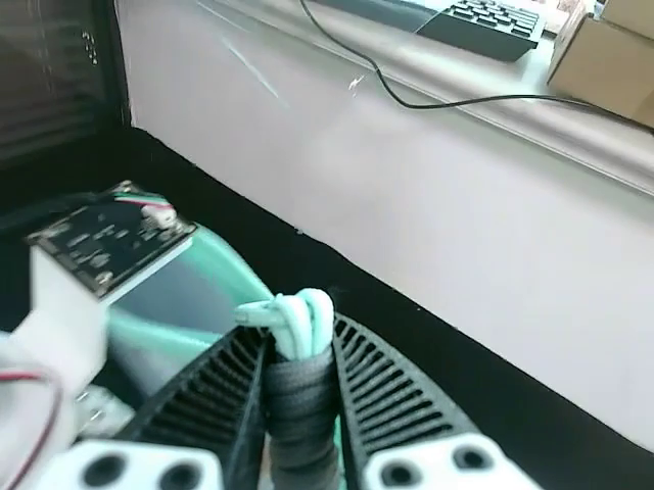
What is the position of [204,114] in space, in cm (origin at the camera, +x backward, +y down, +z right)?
(-68.0, -19.2, -19.8)

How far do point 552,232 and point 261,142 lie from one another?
0.388 meters

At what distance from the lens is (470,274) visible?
0.537 metres

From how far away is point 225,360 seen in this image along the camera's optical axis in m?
0.104

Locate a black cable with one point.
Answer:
(460, 103)

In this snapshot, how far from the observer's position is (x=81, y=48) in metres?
0.693

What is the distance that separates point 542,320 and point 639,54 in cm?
28.4

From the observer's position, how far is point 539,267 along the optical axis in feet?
1.603

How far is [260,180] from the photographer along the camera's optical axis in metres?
0.673

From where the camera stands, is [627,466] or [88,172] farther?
[88,172]

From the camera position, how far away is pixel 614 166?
15.40 inches

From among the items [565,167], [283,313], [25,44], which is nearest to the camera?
[283,313]

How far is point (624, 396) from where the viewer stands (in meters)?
0.499

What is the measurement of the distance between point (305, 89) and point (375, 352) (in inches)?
19.55

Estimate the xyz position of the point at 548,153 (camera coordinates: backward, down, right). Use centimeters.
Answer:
(-41.9, -8.3, 18.9)

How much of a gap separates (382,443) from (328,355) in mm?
31

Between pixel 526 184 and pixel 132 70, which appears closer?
pixel 526 184

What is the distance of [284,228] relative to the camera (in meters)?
0.653
